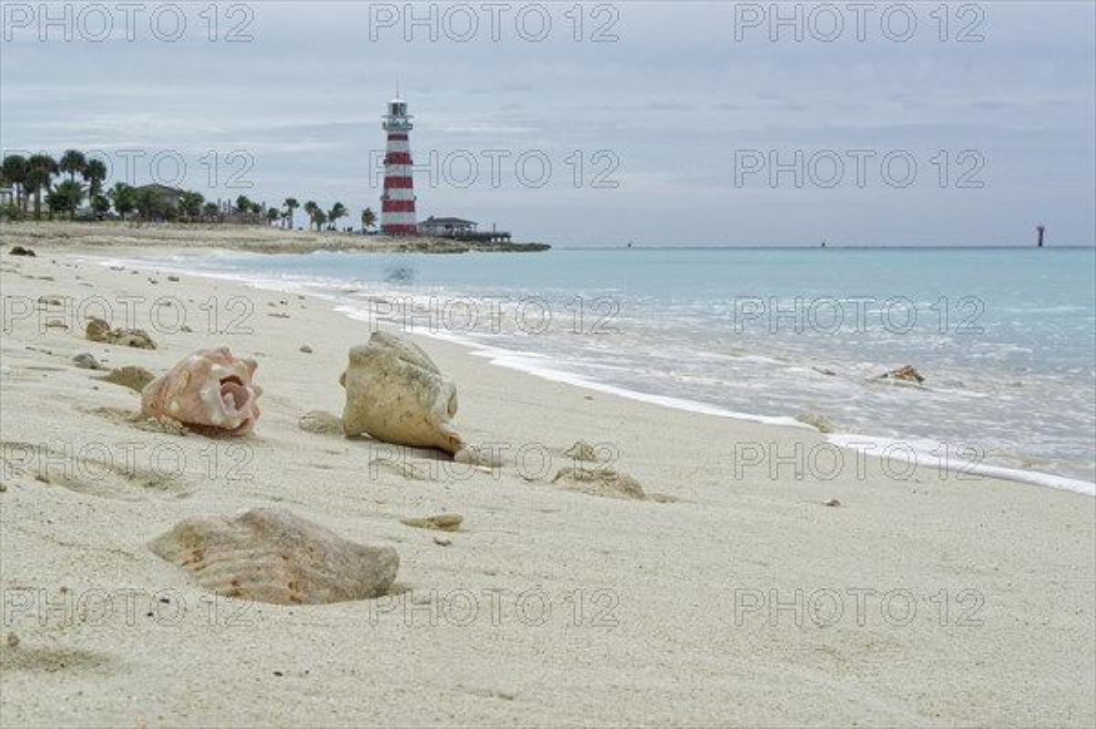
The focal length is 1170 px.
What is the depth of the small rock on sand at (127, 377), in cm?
622.7
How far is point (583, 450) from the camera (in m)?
6.059
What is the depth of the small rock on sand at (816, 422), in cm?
827.3
